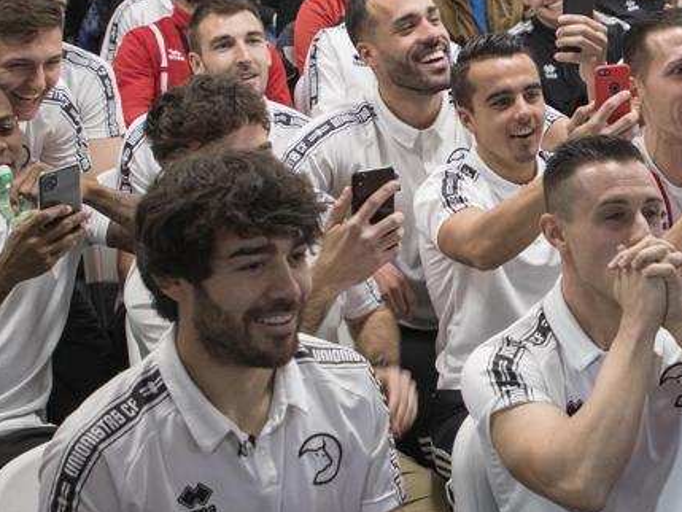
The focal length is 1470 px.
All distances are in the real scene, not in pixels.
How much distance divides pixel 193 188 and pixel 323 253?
26.7 inches

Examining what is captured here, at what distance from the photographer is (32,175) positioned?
309cm

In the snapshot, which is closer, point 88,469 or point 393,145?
point 88,469

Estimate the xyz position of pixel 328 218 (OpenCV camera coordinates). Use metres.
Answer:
(-0.02, -0.08, 3.05)

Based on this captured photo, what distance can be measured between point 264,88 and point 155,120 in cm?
126

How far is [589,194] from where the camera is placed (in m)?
2.40

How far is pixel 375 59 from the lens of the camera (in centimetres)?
371

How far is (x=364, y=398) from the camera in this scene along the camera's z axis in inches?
90.4

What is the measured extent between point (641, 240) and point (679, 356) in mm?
273

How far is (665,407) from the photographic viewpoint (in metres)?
2.40

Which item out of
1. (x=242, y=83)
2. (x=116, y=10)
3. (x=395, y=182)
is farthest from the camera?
(x=116, y=10)

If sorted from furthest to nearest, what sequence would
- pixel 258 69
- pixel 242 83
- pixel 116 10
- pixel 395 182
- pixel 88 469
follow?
pixel 116 10 → pixel 258 69 → pixel 242 83 → pixel 395 182 → pixel 88 469

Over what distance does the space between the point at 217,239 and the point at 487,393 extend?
0.52m

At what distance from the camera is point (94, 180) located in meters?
3.71

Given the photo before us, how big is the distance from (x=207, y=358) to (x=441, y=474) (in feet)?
3.13

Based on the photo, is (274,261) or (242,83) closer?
(274,261)

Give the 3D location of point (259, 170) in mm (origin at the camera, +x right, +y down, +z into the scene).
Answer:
(-116, -125, 2175)

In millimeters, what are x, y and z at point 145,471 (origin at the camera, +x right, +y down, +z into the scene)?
(-271, 303, 2150)

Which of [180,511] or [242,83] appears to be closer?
[180,511]

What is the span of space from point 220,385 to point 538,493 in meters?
0.53

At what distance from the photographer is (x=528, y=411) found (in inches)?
90.1

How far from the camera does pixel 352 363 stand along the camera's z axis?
2338mm

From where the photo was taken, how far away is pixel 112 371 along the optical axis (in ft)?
11.7
